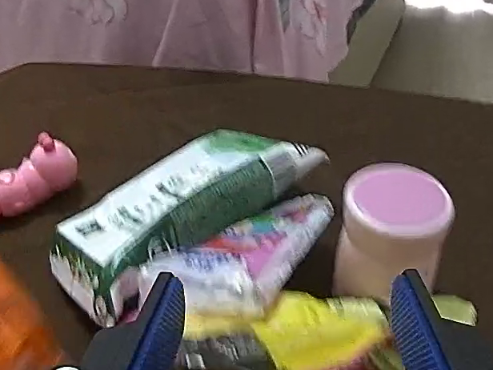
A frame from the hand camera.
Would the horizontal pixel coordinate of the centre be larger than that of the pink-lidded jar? no
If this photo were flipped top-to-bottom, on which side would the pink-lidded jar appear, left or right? right
